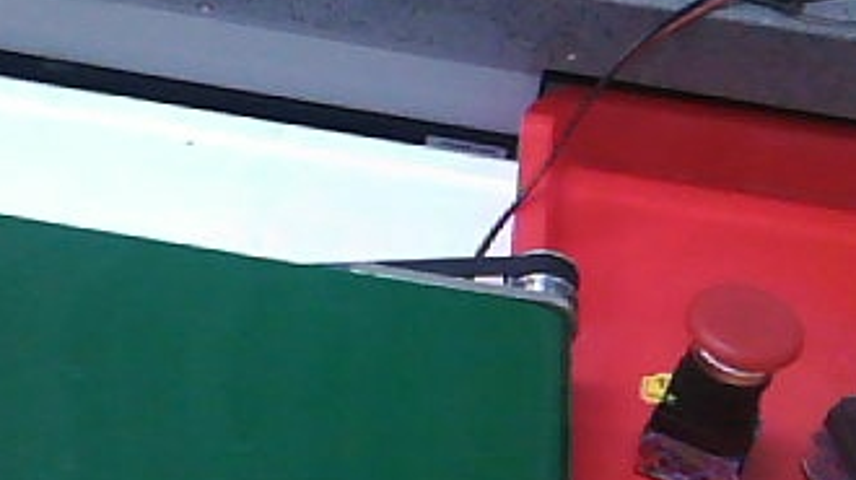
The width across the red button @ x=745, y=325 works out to 3.6 cm.
